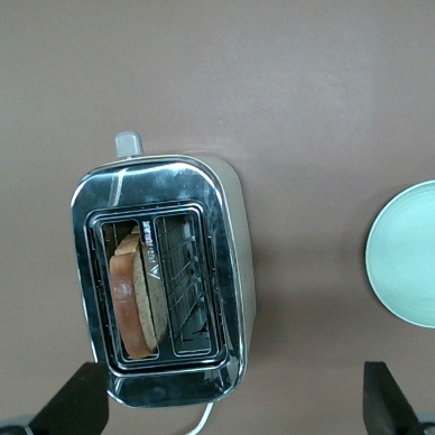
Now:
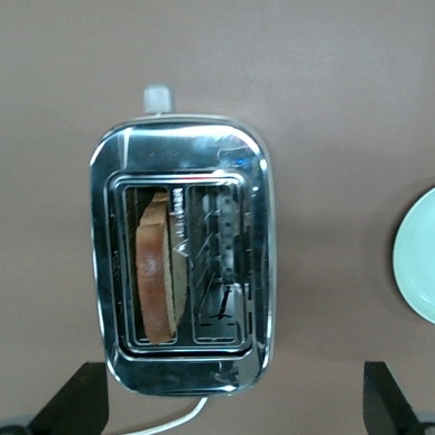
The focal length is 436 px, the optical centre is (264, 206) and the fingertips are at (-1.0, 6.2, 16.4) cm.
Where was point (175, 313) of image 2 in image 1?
[154, 331]
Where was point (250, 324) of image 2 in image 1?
[222, 335]
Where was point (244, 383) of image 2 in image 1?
[224, 390]
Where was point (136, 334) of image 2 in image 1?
[123, 353]
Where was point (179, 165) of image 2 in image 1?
[145, 200]
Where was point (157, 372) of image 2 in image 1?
[145, 386]
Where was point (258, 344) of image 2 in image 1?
[232, 353]
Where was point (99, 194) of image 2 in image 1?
[80, 232]
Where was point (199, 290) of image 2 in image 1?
[178, 309]
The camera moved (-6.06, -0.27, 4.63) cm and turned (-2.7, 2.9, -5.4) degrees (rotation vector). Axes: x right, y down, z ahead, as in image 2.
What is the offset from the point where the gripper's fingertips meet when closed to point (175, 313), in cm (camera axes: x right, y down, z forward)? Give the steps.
Match in image 1: (154, 331)
Lens distortion: small
Corrected for the turn = (154, 331) rotated by (2.7, -2.9, 5.4) degrees = (121, 299)
Parallax in x = 121 - 175 = -54 px
Pixels from centre = 121 - 264 = -143 px
Depth = (focal length * move right - pixels from centre * move ahead) / parallax = (436 * (-6.06) - (-143) * 4.63) / (-54) = (-2642.16 - (-662.09)) / (-54) = -1980.07 / (-54) = 36.7 cm
Right of the camera = (x - centre x) * depth / focal length = (175 - 264) * 36.7 / 436 = -7.5 cm
Down from the camera = (y - centre y) * depth / focal length = (313 - 206) * 36.7 / 436 = 9.0 cm
From the fingertips = (right, down, depth) - fingertips = (-7.5, 9.0, 36.7) - (-1.0, 6.2, 16.4) = (-6.5, 2.8, 20.3) cm
Would closing now pinch that exact spot? no
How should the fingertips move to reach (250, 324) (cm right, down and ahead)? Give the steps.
Match in image 1: (222, 335)
Lens distortion: small
Corrected for the turn = (222, 335) rotated by (2.7, -2.9, 5.4) degrees = (189, 308)
Parallax in x = 189 - 250 = -61 px
Pixels from centre = 189 - 264 = -75 px
Depth = (focal length * move right - pixels from centre * move ahead) / parallax = (436 * (-6.06) - (-75) * 4.63) / (-61) = (-2642.16 - (-347.25)) / (-61) = -2294.91 / (-61) = 37.6 cm
Right of the camera = (x - centre x) * depth / focal length = (250 - 264) * 37.6 / 436 = -1.2 cm
Down from the camera = (y - centre y) * depth / focal length = (324 - 206) * 37.6 / 436 = 10.2 cm
From the fingertips = (right, down, depth) - fingertips = (-1.2, 10.2, 37.6) - (-1.0, 6.2, 16.4) = (-0.2, 4.0, 21.2) cm
Would closing now pinch that exact spot? no
